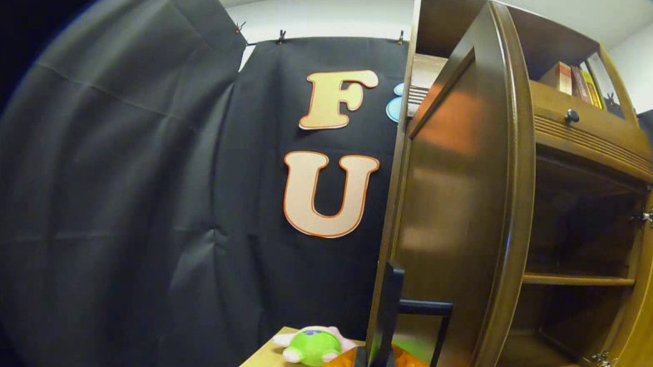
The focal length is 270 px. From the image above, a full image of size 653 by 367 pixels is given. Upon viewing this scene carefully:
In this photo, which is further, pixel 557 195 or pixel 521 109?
pixel 557 195

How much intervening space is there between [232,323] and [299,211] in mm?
553

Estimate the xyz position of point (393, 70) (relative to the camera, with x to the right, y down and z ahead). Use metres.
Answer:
(0.237, -0.519, 0.949)

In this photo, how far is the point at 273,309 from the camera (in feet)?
3.06

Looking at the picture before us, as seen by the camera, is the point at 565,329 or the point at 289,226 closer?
the point at 565,329

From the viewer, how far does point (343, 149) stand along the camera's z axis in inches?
35.67

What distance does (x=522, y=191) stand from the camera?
0.12 metres

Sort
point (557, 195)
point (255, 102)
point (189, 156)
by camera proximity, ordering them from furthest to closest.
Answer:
point (255, 102) > point (189, 156) > point (557, 195)

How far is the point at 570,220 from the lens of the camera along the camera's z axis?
0.54m

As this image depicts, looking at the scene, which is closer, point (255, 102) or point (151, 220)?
point (151, 220)

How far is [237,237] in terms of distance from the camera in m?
0.94

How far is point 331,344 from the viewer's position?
0.51m

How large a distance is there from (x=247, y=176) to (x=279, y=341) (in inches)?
26.53

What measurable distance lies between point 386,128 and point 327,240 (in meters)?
0.48

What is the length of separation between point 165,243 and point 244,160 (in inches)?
18.11

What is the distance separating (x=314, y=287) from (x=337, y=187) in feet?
1.34

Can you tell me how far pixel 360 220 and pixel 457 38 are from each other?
0.79 metres

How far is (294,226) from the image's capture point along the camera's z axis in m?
0.92

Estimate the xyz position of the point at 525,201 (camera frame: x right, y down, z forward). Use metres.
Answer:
(0.113, 0.007, 0.122)

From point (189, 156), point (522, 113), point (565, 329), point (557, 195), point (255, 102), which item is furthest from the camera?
point (255, 102)

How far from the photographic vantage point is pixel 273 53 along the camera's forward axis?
1.11 meters

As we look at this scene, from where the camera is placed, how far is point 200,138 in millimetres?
876

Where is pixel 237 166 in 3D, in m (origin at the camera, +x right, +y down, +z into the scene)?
(-0.342, -0.081, 0.984)
